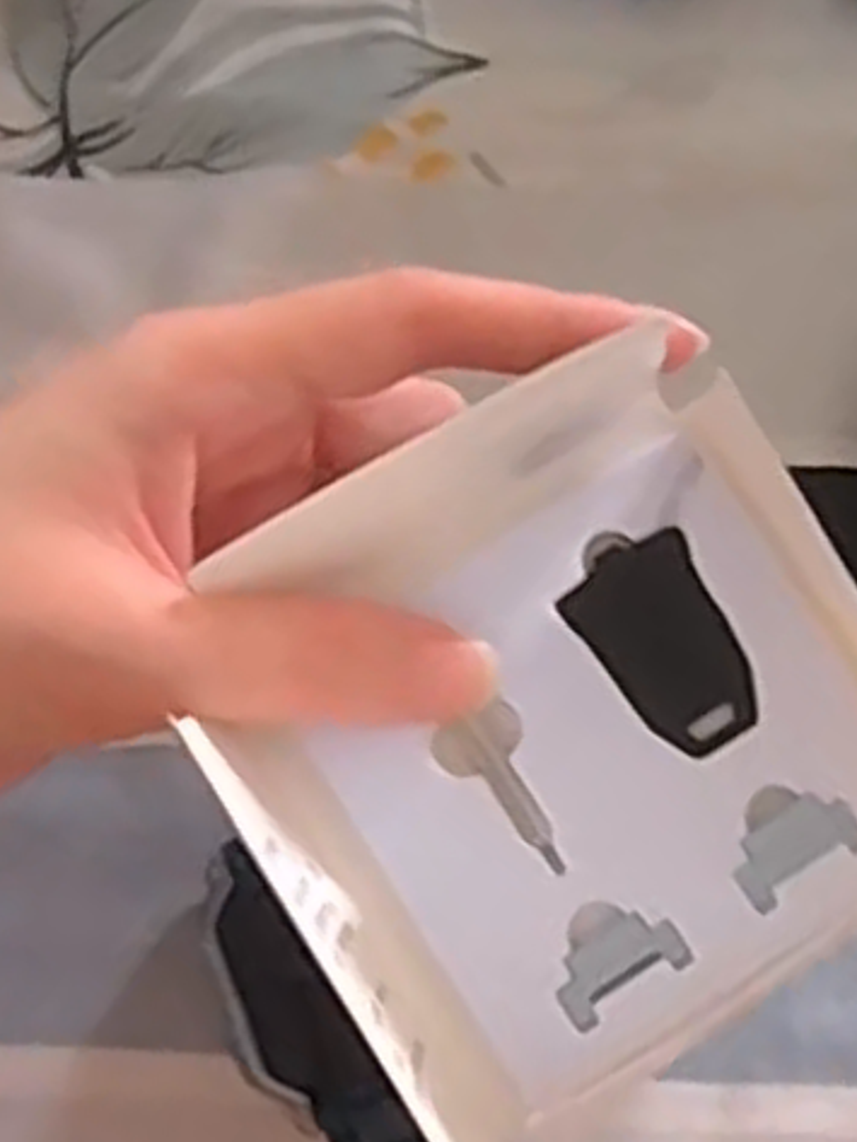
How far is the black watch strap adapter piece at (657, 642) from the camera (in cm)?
24.4
